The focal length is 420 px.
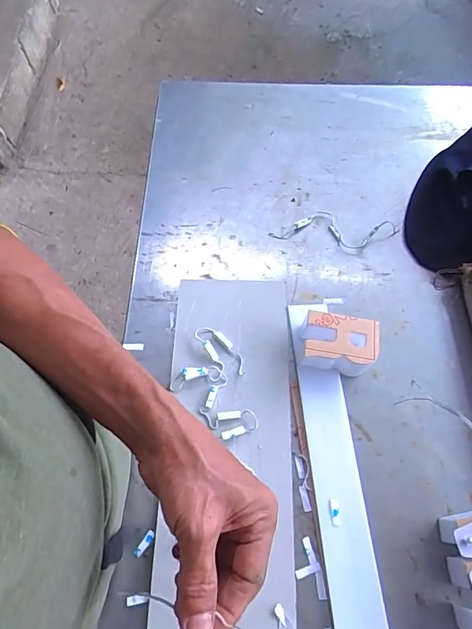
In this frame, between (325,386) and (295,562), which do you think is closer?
(295,562)

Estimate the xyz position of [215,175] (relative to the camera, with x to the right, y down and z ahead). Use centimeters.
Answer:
(-3.0, -20.8, 63.4)

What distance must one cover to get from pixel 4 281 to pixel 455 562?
47.8 centimetres

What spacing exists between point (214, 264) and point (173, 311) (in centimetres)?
8.6

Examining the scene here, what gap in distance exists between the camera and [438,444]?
47.4 centimetres

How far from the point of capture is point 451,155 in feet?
2.041

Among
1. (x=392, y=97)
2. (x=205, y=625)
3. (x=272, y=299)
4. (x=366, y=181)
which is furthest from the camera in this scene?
(x=392, y=97)

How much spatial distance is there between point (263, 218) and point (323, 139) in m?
0.183

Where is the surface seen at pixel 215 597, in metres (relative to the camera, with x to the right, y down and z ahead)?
(-0.012, 0.171, 0.256)

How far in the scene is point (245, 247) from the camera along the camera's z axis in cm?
57.7

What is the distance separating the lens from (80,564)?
26.7 cm

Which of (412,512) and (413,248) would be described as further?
(413,248)

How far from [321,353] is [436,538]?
21.8 centimetres

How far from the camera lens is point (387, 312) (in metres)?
0.539

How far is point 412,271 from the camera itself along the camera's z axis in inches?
22.33

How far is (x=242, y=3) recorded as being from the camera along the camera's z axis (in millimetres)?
2195

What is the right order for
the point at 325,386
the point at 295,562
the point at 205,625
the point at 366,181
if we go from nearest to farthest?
the point at 205,625 → the point at 295,562 → the point at 325,386 → the point at 366,181

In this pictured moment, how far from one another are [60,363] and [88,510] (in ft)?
0.330

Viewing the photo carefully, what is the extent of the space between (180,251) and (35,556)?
1.335ft

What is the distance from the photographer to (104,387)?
0.970 ft

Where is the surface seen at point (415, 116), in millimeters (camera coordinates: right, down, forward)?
(298, -329, 706)

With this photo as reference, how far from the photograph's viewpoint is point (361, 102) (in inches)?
28.05
